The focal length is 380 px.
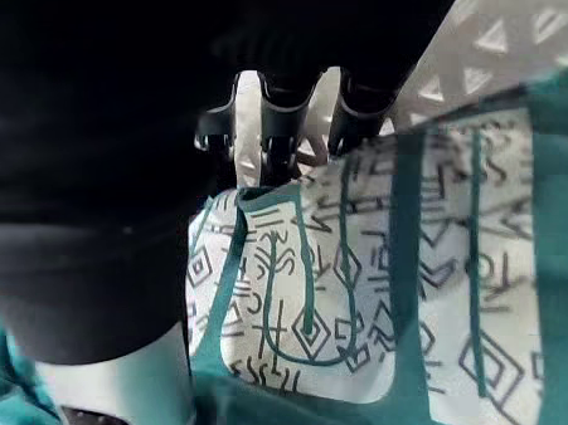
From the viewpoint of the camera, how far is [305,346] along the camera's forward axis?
0.317ft

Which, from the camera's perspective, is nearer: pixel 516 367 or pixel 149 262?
pixel 149 262

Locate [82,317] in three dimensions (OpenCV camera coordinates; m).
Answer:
(-0.032, 0.016, 0.057)

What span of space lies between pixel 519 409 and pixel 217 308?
0.080 m

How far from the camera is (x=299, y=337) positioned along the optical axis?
97 mm

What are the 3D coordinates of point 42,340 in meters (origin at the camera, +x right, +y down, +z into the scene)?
(-0.039, 0.021, 0.059)

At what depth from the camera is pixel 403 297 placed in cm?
10.1

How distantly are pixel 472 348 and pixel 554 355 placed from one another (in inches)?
0.73

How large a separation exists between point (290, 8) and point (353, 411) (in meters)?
0.088

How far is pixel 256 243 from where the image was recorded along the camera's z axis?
11.2 cm

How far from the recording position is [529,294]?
3.94 inches

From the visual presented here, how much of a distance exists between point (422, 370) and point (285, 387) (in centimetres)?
3.6

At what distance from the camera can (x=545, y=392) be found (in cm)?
9.0

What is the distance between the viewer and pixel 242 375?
9.6 cm

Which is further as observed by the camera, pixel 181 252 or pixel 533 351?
pixel 533 351

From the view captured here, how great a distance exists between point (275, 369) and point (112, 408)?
1.59 inches

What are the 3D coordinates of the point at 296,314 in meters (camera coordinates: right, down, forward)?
(0.003, 0.027, 0.100)

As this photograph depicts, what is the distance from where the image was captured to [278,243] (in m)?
0.109

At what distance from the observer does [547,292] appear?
10.0cm

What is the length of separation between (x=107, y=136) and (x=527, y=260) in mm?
104

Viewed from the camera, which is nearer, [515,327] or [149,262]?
[149,262]
